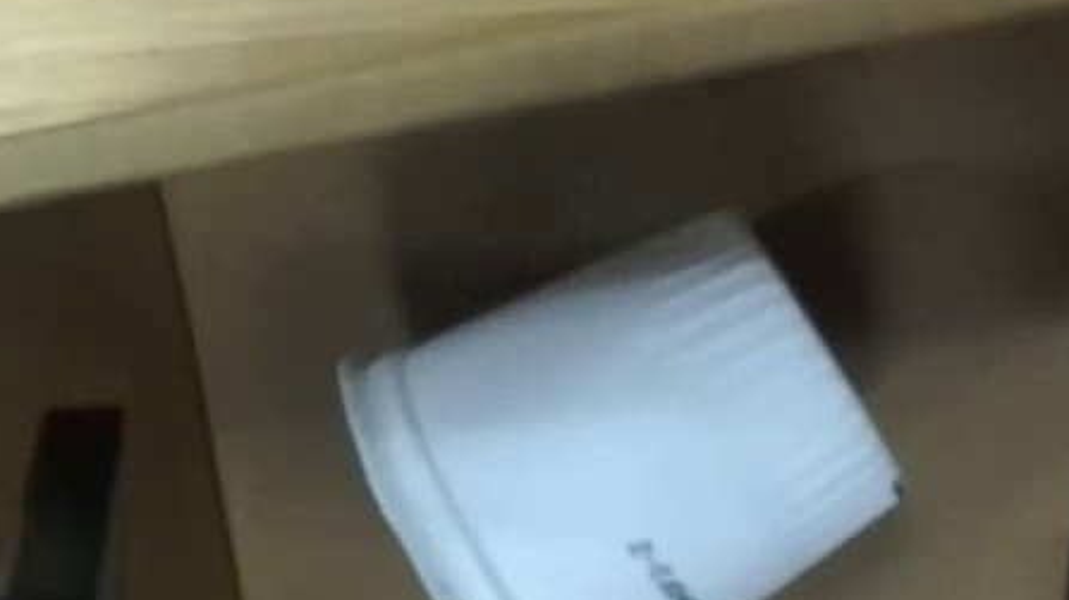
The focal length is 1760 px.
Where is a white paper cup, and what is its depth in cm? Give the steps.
Pixel: (622, 445)
Opposite edges: (424, 582), (816, 334)
Size in pixels = √((816 − 424)² + (582 − 334)²) = 464 px
Actual size ≈ 4.7 cm
Distance from the camera = focal length × actual size / size in pixels = 1760 × 4.7 / 464 = 17.8 cm
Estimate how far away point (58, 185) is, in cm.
16.4
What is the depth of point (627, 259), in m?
0.19
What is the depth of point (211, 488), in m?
0.24
